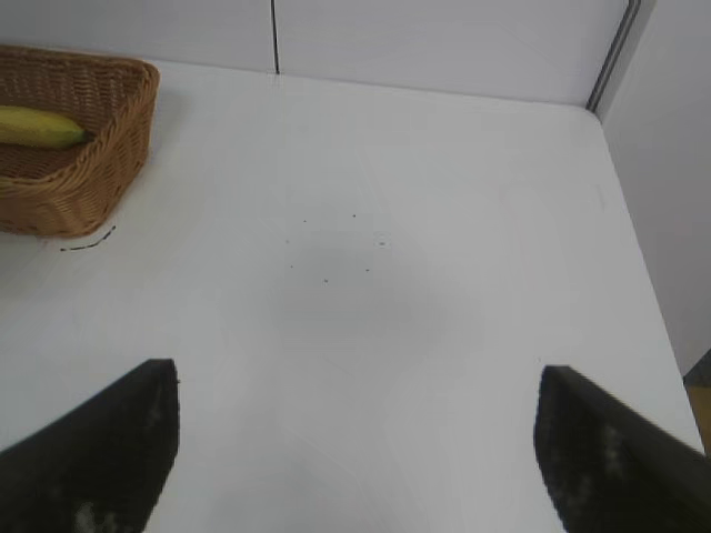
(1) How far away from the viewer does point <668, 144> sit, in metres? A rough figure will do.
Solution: Approximately 0.66m.
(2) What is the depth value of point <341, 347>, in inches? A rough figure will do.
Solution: Its depth is about 17in.
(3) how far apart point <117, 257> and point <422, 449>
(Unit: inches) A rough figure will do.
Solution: It comes to 12in.
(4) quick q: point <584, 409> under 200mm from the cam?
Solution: yes
